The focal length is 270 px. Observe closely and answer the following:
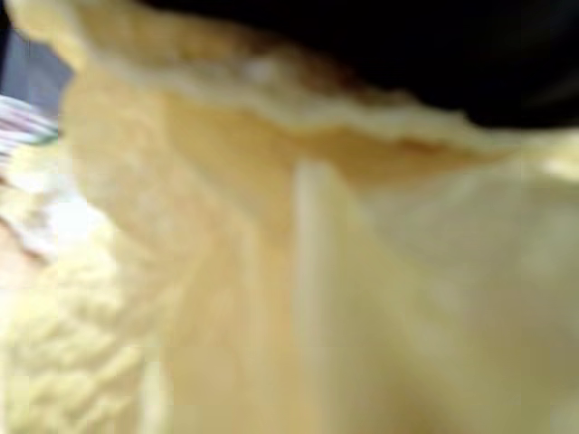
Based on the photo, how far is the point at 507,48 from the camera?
0.105 m

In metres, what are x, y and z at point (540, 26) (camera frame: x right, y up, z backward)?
(0.089, 0.072, -0.098)

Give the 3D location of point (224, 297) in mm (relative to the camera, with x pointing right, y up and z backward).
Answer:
(-38, -38, -144)

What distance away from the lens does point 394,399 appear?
0.121 metres

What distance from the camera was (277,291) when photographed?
137mm

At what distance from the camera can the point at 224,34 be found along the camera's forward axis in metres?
0.120

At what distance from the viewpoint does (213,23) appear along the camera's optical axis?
11.8cm

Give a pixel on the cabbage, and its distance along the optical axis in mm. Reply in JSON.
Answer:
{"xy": [271, 288], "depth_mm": 138}

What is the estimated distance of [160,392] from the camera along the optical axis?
5.17 inches

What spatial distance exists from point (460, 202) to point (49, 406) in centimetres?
24.4

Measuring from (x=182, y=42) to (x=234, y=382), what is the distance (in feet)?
0.518

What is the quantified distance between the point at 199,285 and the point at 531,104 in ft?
0.597

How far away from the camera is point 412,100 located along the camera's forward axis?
136mm

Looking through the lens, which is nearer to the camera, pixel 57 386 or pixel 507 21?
pixel 507 21

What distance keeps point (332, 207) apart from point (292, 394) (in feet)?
0.292

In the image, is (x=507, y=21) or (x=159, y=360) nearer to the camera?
(x=507, y=21)

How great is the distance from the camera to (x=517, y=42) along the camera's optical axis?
10.3 centimetres

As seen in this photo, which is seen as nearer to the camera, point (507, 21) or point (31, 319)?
point (507, 21)
